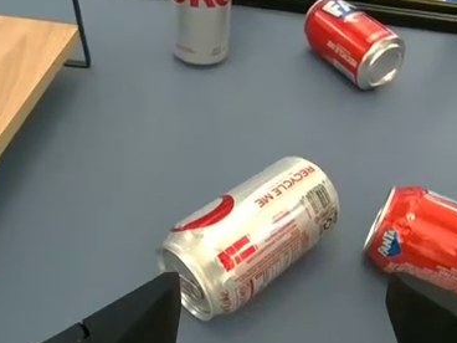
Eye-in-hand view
If you trim the photo inward from its left edge, which gets cut off first, the slim can near (435, 240) or the silver-and-red can near (236, 242)?
A) the silver-and-red can B) the slim can
A)
In a left-right mirrored copy of the photo, which side of the slim can near (435, 240) is the silver-and-red can near (236, 242) on, right or left?
A) right B) left
A)
